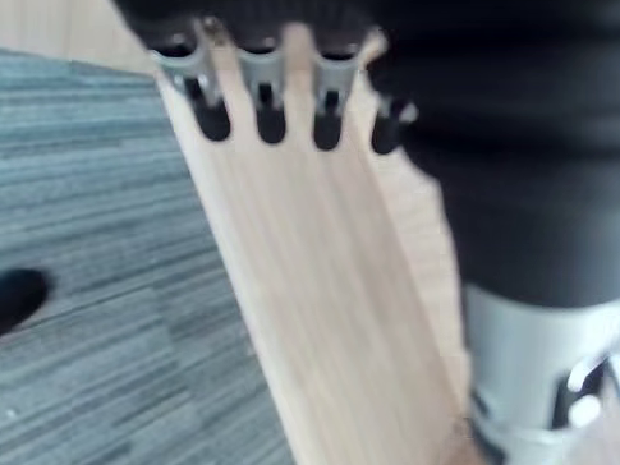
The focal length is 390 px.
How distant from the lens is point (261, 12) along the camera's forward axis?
0.07 metres

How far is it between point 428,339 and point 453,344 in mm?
50

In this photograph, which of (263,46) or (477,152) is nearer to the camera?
(477,152)

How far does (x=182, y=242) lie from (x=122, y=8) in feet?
1.91

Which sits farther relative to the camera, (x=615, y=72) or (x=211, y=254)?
(x=211, y=254)

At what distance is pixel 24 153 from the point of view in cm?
54.2

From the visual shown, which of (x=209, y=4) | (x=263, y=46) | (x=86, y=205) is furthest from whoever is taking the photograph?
(x=86, y=205)

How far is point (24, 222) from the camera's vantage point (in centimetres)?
52.5

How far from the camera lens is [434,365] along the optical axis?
31.14 inches

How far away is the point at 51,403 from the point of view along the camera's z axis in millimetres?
506

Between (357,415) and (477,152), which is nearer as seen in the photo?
(477,152)

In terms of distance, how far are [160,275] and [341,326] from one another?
1.027ft

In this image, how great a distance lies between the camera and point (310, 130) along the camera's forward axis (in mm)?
732

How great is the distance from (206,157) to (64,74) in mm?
235

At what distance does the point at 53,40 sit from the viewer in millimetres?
495

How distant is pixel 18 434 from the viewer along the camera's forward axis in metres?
0.48

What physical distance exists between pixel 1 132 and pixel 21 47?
0.11 meters

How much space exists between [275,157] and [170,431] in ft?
1.48

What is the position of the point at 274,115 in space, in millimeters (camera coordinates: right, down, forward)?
(-15, -48, 158)

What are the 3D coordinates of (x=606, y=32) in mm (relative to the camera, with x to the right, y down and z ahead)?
(29, -19, 36)

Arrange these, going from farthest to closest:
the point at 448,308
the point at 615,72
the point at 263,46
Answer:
the point at 448,308
the point at 263,46
the point at 615,72

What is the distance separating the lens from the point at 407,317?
2.553 ft

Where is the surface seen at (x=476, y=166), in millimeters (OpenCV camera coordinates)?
(21, -8, 47)
